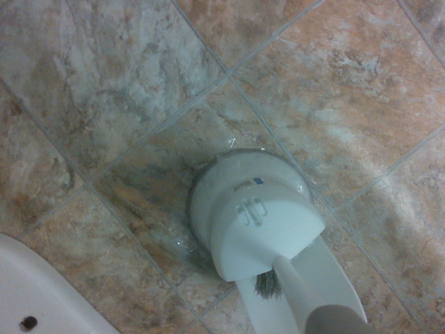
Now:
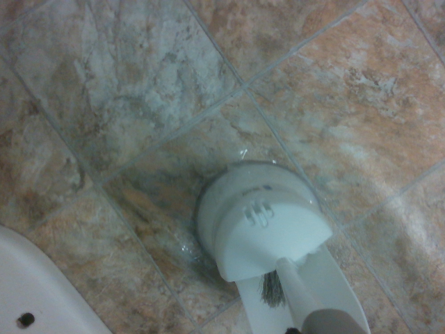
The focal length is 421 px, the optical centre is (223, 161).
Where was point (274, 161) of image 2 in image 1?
[263, 148]
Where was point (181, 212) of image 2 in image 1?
[174, 204]
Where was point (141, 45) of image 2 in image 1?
[121, 37]
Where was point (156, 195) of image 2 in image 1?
[147, 190]
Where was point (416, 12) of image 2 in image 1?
out of view
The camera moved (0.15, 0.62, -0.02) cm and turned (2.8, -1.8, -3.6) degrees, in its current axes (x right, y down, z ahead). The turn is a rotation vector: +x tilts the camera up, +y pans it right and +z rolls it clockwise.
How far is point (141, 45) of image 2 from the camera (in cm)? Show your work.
Same point in image 1: (121, 37)
Lens distortion: small
Without the rotation = (121, 37) rotated by (-2.8, 1.8, 3.6) degrees = (143, 54)
Disparity in y = 54 - 45 = 9 px, too small to triangulate
Depth by eye: about 24.4 cm
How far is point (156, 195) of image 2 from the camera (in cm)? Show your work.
Same point in image 1: (147, 190)
Lens distortion: small
Without the rotation = (147, 190) rotated by (-2.8, 1.8, 3.6) degrees = (158, 206)
Disparity in y = 206 - 195 = 11 px
Pixels from centre = 206 - 161 = 45 px
Depth = (focal length * move down - pixels from centre * move ahead) / disparity = (421 * 0.62 - 45 * (-0.02)) / 11 = (261.02 - (-0.9)) / 11 = 261.92 / 11 = 23.8 cm
